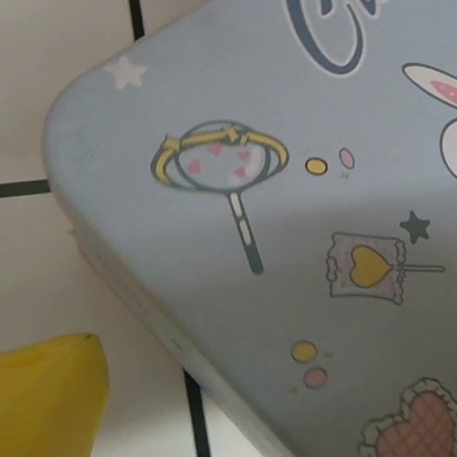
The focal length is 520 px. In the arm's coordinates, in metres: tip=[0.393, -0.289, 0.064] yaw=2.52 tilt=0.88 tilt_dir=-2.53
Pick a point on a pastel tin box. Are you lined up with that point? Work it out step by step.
Pastel tin box: at (435, 142)
Spot straight below the gripper: (311, 359)
Gap right in the image ~ 0.020 m
Gap up in the image ~ 0.039 m
Image right, in the arm's axes = (cos(yaw), sin(yaw)) = (cos(2.52), sin(2.52)) = (-0.813, 0.582)
Image up, in the arm's axes = (-sin(yaw), cos(yaw)) = (-0.582, -0.813)
Move = gap right * image right + gap up * image up = 0.020 * (-0.813, 0.582) + 0.039 * (-0.582, -0.813) = (-0.039, -0.020) m
New position = tip + move = (0.393, -0.289) + (-0.039, -0.020) = (0.354, -0.309) m
Length of the move = sqrt((-0.039)**2 + (-0.020)**2) = 0.044 m
Lined up (within 0.02 m)? 0.044 >= 0.02, so no
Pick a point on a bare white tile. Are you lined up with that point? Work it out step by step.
Bare white tile: at (8, 3)
Spot straight below the gripper: (311, 359)
Gap right in the image ~ -0.074 m
Gap up in the image ~ 0.100 m
Image right, in the arm's axes = (cos(yaw), sin(yaw)) = (cos(2.52), sin(2.52)) = (-0.813, 0.582)
Image up, in the arm's axes = (-sin(yaw), cos(yaw)) = (-0.582, -0.813)
Move = gap right * image right + gap up * image up = -0.074 * (-0.813, 0.582) + 0.100 * (-0.582, -0.813) = (0.002, -0.124) m
New position = tip + move = (0.393, -0.289) + (0.002, -0.124) = (0.395, -0.413) m
Length of the move = sqrt(0.002**2 + (-0.124)**2) = 0.124 m
Lined up (within 0.02 m)? 0.124 >= 0.02, so no
